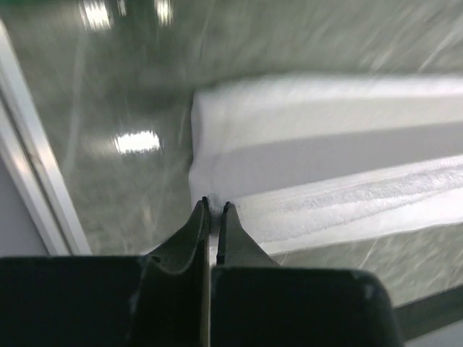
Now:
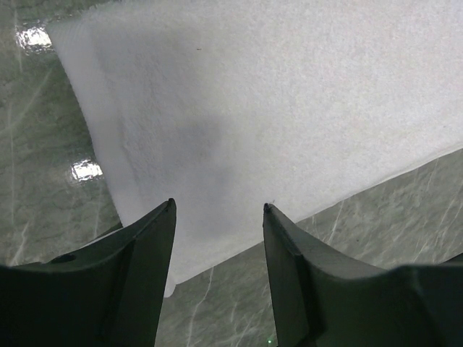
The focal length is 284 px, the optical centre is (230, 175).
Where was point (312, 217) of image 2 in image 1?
[353, 244]
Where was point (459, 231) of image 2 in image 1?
out of view
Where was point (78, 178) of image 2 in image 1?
hidden
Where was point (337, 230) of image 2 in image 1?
[370, 256]
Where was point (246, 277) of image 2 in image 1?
hidden
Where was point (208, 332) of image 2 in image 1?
hidden
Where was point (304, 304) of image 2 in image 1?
on the gripper
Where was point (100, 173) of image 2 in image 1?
hidden
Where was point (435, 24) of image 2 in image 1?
out of view
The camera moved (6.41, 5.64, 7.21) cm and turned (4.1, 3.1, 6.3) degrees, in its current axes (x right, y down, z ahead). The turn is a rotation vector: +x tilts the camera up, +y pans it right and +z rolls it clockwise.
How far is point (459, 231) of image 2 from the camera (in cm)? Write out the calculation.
In image 1: out of view, so can't triangulate
Depth ≈ 41.9 cm
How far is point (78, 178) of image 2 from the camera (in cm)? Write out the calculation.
In image 1: hidden, so can't triangulate
Depth ≈ 19.1 cm
